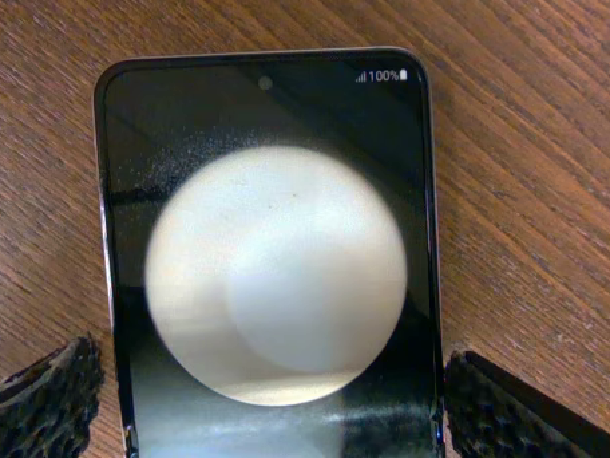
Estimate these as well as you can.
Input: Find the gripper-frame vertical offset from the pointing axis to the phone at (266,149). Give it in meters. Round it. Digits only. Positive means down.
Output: -0.04
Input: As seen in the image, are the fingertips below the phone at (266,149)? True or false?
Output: True.
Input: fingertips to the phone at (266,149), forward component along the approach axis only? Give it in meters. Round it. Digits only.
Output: 0.02
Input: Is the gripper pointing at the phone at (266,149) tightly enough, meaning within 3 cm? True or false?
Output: False.
